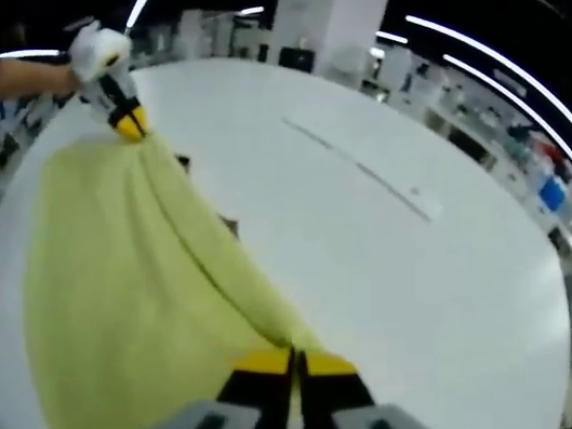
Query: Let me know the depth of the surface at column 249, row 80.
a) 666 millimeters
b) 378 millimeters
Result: a
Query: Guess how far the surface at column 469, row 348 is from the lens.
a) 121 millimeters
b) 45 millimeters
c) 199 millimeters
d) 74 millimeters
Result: a
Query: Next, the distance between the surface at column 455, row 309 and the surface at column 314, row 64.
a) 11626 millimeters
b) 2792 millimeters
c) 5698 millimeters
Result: b
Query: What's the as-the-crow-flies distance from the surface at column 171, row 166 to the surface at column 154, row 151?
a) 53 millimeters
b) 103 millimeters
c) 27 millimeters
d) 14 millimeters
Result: a
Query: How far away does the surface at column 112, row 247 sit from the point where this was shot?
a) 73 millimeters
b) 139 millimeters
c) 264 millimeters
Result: b
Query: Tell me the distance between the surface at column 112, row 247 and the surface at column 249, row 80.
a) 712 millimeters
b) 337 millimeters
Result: a
